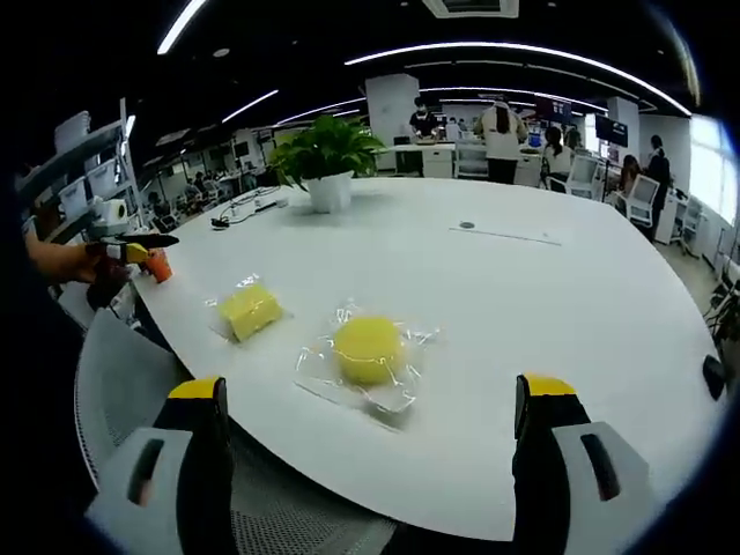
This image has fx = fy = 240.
The white tabletop at <555, 289> is at a depth of 33.1 centimeters.
The point at <402, 117> sits 468.1 centimeters from the camera.
Given the point at <295, 226> and the point at <385, 227>, the farther one from the lens is the point at <295, 226>.
Along the camera's viewing axis, the point at <249, 249> is 64.3 centimeters out.
